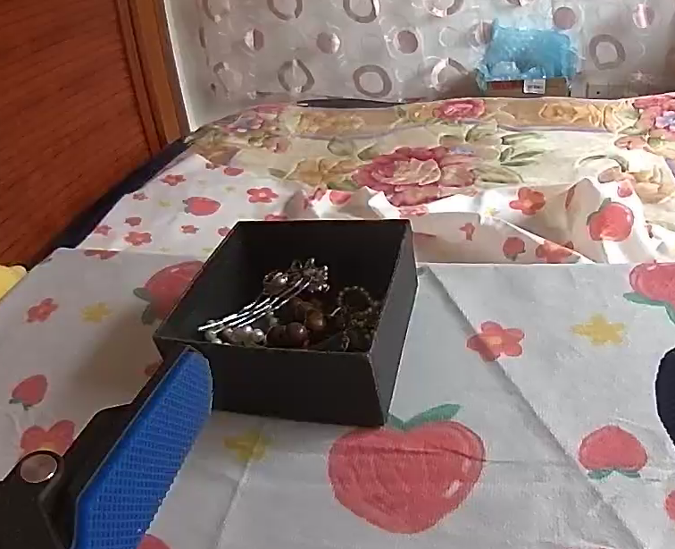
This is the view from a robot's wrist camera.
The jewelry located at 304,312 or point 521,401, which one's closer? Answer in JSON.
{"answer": "point 521,401"}

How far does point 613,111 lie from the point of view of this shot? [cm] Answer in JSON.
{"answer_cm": 119}

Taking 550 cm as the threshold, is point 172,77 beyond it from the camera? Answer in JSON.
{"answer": false}

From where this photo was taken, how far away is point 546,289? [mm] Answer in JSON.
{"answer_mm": 352}

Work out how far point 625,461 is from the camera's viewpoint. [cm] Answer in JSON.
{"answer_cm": 23}

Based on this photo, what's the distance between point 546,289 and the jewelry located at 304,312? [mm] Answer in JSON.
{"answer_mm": 162}

